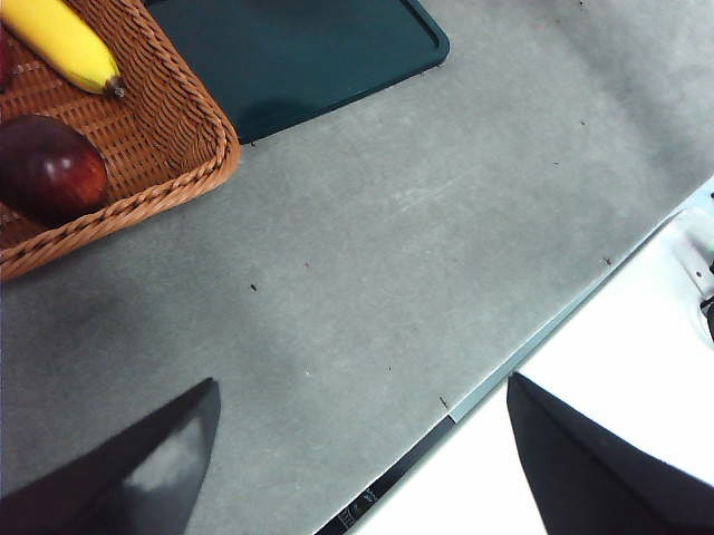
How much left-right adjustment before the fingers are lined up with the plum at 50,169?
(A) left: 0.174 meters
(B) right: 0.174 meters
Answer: (A) left: 0.174 meters
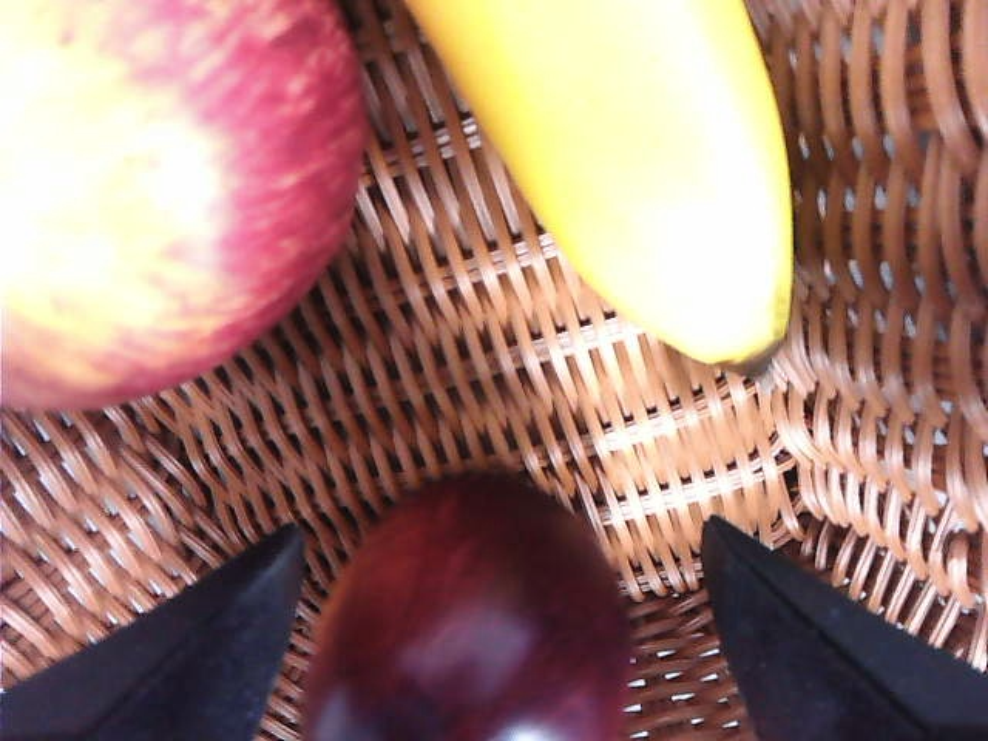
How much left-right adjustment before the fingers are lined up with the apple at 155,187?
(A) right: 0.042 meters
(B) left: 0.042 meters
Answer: (B) left: 0.042 meters
